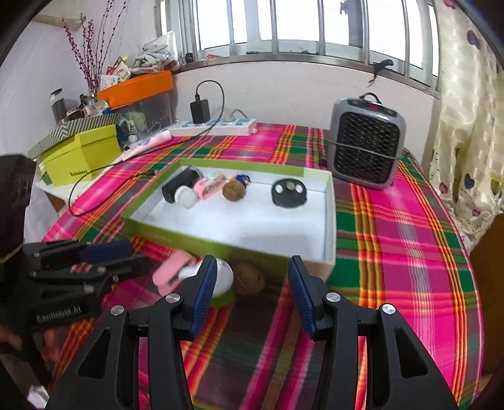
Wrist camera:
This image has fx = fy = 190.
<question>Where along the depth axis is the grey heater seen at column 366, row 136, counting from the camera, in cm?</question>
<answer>Maybe 22.0 cm.</answer>
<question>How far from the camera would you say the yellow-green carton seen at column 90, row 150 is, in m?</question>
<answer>About 0.342 m.</answer>
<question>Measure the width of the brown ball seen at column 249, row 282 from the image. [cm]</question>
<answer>About 2.5 cm.</answer>
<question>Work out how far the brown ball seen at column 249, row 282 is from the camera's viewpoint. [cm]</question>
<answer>The brown ball seen at column 249, row 282 sits about 14.8 cm away.</answer>
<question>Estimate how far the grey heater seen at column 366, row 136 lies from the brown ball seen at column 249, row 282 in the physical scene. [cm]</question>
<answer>Somewhere around 24.0 cm.</answer>
